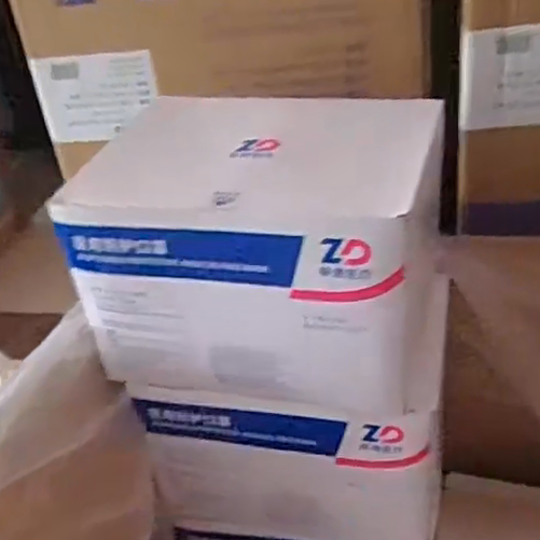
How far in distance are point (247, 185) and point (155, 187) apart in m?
0.067

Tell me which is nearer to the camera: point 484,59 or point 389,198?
point 389,198

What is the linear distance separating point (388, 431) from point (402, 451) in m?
0.021

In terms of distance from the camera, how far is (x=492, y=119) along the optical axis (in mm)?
671

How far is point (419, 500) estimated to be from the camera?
648 mm

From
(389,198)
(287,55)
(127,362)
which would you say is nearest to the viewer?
(389,198)

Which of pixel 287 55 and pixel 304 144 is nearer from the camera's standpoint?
pixel 304 144

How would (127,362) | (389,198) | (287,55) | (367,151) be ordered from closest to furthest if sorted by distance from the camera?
(389,198) → (367,151) → (127,362) → (287,55)

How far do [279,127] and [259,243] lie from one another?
0.429 ft

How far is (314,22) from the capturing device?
2.179 feet

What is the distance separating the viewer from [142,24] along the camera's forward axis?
70.1cm

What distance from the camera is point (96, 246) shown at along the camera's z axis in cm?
52.6

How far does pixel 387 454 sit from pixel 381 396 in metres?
0.083

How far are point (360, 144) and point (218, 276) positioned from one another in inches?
5.60

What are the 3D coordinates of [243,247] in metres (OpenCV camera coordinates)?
(-0.018, -0.015, 0.490)

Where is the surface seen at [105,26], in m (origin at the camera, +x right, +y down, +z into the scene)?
(-0.162, -0.238, 0.710)

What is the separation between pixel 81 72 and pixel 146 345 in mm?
323

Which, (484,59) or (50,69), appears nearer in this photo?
(484,59)

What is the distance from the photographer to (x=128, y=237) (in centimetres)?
51.5

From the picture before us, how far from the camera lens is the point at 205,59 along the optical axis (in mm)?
705

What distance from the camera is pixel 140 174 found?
0.532 meters

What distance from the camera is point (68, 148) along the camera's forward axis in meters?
0.782

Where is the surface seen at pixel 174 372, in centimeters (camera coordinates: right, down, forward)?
(-7.9, 8.4, 58.6)
